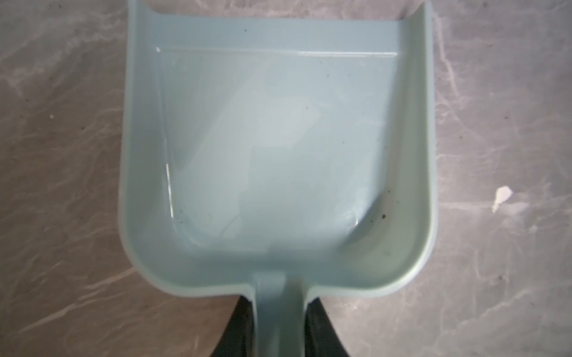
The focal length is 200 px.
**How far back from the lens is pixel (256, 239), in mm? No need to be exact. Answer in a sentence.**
As far as I can tell, pixel (256, 239) is 97 mm from the camera.

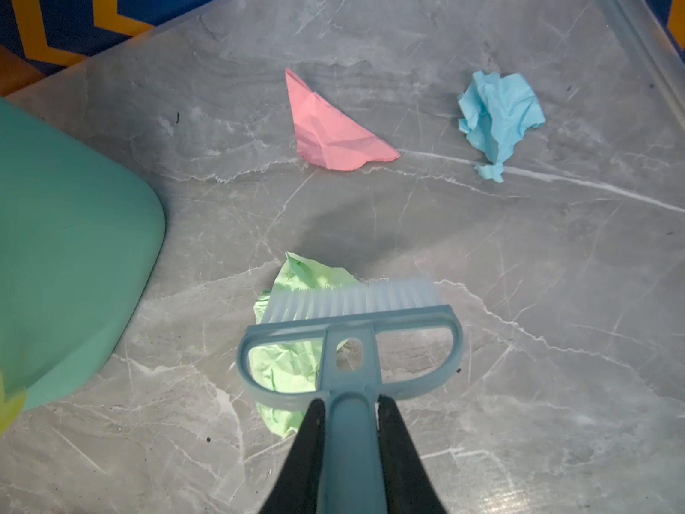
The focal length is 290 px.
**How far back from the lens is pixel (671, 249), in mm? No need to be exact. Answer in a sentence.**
As far as I can tell, pixel (671, 249) is 190 mm from the camera.

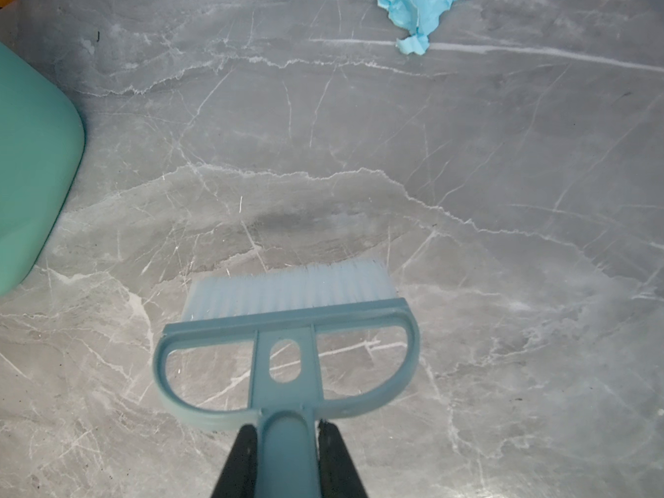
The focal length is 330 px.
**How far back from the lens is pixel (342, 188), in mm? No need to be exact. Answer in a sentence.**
As far as I can tell, pixel (342, 188) is 229 mm from the camera.

